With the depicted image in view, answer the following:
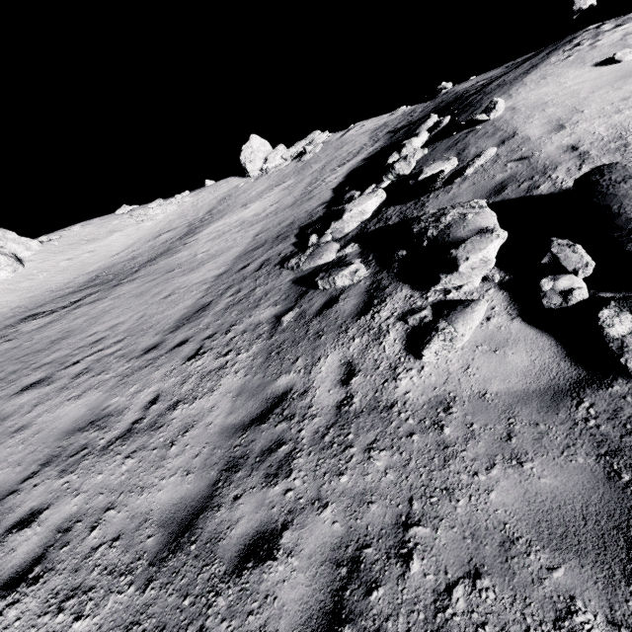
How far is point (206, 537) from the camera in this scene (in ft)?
11.7

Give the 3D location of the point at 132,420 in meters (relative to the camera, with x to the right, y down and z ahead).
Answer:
(-3.50, 1.99, 6.04)

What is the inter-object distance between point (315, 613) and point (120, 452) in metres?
4.33

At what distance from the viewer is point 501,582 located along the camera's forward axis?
2.29 m

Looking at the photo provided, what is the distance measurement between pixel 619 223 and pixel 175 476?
660 cm

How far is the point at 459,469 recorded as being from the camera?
305 centimetres

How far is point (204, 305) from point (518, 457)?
884cm

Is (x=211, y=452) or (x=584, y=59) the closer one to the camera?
(x=211, y=452)

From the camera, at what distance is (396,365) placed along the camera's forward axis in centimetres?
440

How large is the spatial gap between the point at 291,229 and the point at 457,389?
10183 mm

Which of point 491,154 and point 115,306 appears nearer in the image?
point 491,154

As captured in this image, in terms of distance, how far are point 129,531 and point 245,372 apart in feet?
9.19

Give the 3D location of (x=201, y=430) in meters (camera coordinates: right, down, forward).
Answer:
(-1.88, 1.88, 5.20)

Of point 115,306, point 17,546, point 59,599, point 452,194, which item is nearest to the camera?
point 59,599

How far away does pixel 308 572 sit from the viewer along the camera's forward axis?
112 inches

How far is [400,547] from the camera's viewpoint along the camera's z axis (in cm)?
272

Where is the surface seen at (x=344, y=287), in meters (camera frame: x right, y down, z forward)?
(0.59, -0.59, 6.57)

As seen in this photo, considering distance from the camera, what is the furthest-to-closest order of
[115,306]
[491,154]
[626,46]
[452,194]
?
[115,306] → [626,46] → [452,194] → [491,154]

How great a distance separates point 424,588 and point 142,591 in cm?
293

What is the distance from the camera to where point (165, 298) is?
11828mm

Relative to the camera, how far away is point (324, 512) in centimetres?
325

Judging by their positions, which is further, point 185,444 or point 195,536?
point 185,444

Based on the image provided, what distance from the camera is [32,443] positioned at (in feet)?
21.3
